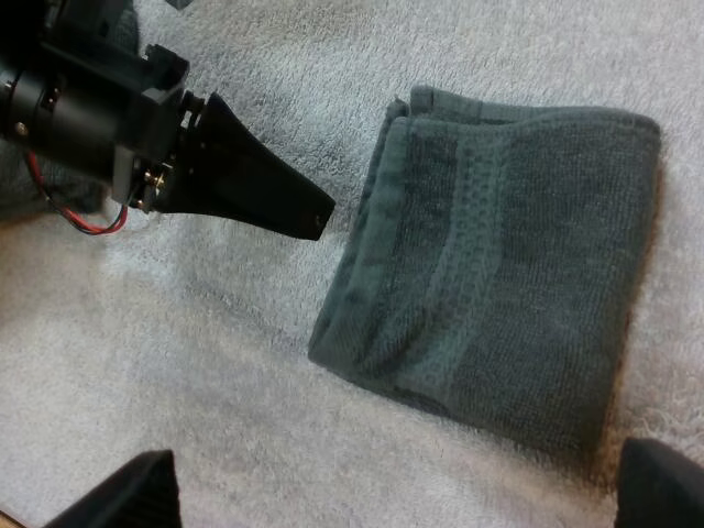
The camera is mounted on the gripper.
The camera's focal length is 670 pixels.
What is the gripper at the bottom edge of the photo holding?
Nothing that can be seen.
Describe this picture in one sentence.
A folded dark grey-green towel lies on a pale, fluffy cloth surface, with a black robot gripper reaching in from the upper left.
How far would I have to move to get from the point at (408,501) to the towel at (506,276) in a straight line, in cm? No need to be exact. Leave out the unit.
12
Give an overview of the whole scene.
A neatly folded dark grey-green towel with a textured band rests on a light grey, terry-like surface. A black robot arm with a tapered gripper and red and black wires comes in from the upper left, with some dark cloth behind it. Two dark, blurry shapes, likely the camera's own gripper fingers, show at the bottom corners.
